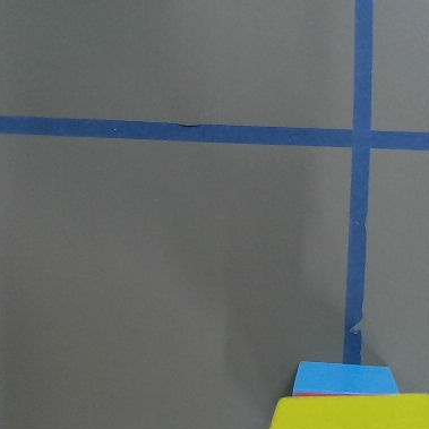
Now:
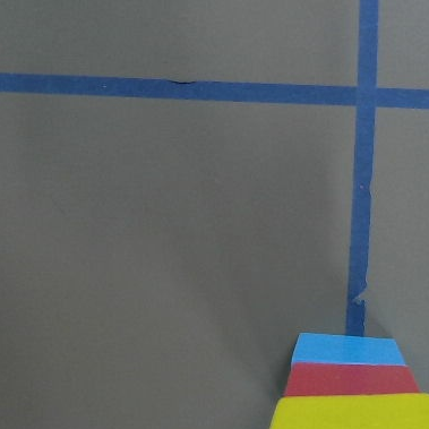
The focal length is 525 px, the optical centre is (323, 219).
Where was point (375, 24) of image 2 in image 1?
[369, 71]
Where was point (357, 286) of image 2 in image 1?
[354, 317]
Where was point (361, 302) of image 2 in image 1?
[358, 332]
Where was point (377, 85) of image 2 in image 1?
[371, 128]
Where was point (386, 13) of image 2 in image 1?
[380, 60]
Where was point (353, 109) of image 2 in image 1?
[349, 150]
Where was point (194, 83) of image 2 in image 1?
[199, 126]
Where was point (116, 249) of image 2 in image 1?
[124, 283]
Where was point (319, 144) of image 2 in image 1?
[318, 183]
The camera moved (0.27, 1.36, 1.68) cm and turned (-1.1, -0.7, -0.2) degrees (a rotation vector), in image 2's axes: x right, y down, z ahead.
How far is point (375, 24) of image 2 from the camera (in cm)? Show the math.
Same point in image 1: (369, 71)
Lens distortion: small
Corrected for the turn = (369, 71) rotated by (1.1, 0.7, 0.2) degrees = (376, 60)
Shift in y = 60 − 24 = 36 px
Pixels from centre = 60 − 219 = -159 px
Depth = (focal length × move down − pixels from centre × move ahead) / shift = (525 × 1.36 − (-159) × 1.68) / 36 = (714 − (-267.12)) / 36 = 981.12 / 36 = 27.3 cm
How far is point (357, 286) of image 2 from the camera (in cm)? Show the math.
Same point in image 1: (354, 317)
Lens distortion: small
Corrected for the turn = (354, 317) rotated by (1.1, 0.7, 0.2) degrees = (360, 307)
Shift in y = 307 − 286 = 21 px
Pixels from centre = 307 − 219 = 88 px
Depth = (focal length × move down − pixels from centre × move ahead) / shift = (525 × 1.36 − 88 × 1.68) / 21 = (714 − 147.84) / 21 = 566.16 / 21 = 27.0 cm
